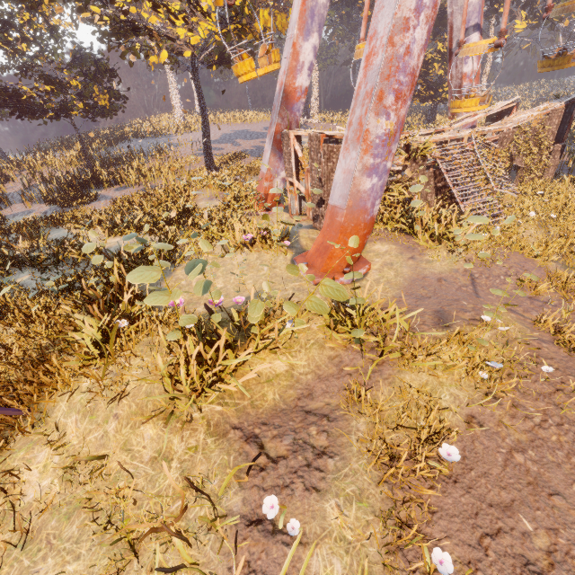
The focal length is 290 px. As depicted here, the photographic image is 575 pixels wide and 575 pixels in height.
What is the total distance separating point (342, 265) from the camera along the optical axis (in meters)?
9.43

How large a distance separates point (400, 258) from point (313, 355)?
5.56m

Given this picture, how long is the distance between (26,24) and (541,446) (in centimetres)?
3241

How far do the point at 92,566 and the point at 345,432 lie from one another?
393 cm

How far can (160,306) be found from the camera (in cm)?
911

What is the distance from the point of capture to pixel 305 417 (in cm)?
548

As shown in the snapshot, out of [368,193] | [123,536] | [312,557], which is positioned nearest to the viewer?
[312,557]

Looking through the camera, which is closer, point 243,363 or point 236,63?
point 243,363

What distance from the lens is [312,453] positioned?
4566 millimetres

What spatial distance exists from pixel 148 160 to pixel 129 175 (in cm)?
472

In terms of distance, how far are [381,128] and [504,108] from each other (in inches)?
532

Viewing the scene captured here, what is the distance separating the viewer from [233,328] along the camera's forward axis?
694 cm

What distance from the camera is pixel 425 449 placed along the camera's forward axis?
4254 millimetres

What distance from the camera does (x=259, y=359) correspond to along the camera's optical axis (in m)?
6.57

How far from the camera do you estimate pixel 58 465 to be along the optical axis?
504 centimetres

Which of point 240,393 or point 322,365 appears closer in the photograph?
point 240,393

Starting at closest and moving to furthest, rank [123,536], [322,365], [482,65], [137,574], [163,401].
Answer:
1. [137,574]
2. [123,536]
3. [163,401]
4. [322,365]
5. [482,65]

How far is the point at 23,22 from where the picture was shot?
18.8m

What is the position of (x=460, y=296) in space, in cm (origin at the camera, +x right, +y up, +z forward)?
(480, -26, 798)

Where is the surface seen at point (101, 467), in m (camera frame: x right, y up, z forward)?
(-3.11, -3.00, 4.79)

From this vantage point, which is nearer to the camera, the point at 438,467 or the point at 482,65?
the point at 438,467

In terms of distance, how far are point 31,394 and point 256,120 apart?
5434 centimetres

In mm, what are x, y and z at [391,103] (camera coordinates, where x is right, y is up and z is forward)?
(2858, 5060, 7918)
